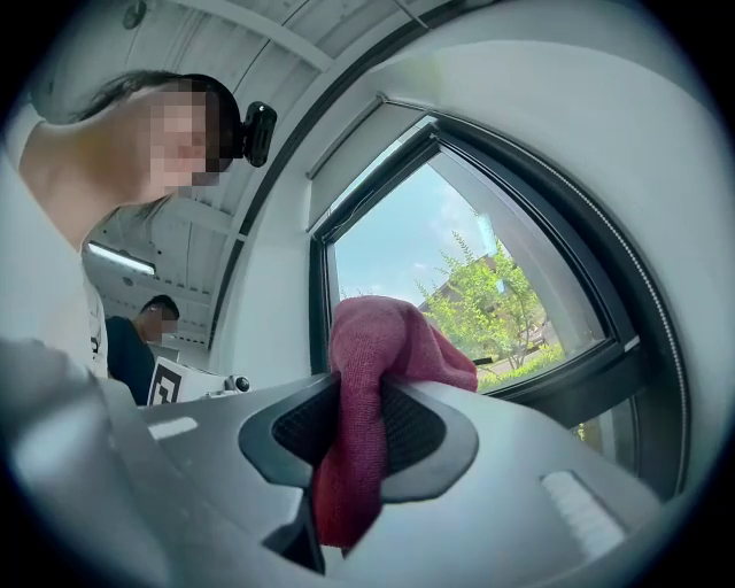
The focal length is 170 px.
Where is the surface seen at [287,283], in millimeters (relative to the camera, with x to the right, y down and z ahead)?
(-296, -30, 612)

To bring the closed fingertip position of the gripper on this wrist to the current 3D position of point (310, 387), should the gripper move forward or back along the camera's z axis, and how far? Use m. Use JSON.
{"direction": "back", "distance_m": 0.028}

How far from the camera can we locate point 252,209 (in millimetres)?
1403

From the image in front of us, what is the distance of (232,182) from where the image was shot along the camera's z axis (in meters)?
1.238

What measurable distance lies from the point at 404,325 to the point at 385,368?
0.096 ft

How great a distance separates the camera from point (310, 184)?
1.108 m

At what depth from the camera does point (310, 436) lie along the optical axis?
0.069 meters

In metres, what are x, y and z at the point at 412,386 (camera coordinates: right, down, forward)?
(0.023, 0.048, 0.080)

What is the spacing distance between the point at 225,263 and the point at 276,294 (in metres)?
1.976

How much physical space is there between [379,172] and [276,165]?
1.093m

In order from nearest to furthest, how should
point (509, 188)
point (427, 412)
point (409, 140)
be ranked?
point (427, 412) < point (509, 188) < point (409, 140)

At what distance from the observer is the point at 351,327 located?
0.110m

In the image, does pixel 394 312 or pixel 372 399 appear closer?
pixel 372 399

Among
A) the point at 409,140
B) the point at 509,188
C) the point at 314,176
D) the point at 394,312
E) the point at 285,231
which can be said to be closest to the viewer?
the point at 394,312

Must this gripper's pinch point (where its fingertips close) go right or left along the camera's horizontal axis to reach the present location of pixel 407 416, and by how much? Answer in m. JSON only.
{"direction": "right", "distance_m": 0.026}

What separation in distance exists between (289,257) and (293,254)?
3.1 cm

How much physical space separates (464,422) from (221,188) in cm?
216.7

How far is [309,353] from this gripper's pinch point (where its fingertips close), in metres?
0.494

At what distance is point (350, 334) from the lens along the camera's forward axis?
10.7cm

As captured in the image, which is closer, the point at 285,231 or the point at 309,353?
the point at 309,353

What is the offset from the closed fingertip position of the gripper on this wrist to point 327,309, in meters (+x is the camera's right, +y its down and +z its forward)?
(-0.140, 0.015, 0.527)

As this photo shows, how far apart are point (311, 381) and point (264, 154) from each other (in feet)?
0.831

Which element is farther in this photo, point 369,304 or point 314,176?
point 314,176

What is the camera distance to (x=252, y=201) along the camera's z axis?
1.302m

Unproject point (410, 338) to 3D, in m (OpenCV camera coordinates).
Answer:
(0.027, 0.030, 0.107)

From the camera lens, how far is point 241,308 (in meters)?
0.438

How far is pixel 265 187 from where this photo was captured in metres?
1.261
